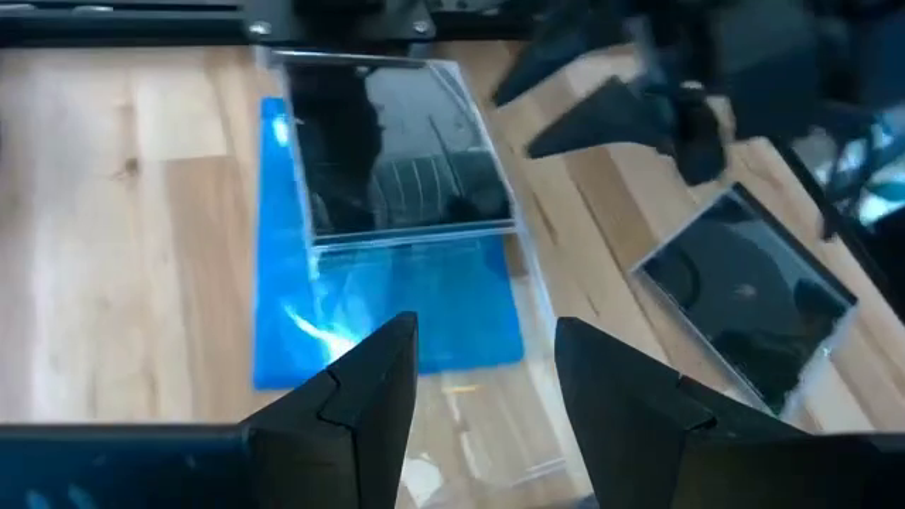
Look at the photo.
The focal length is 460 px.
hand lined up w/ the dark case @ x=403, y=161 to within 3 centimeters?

No.

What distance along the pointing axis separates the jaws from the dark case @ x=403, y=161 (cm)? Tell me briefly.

Approx. 17.8 centimeters.

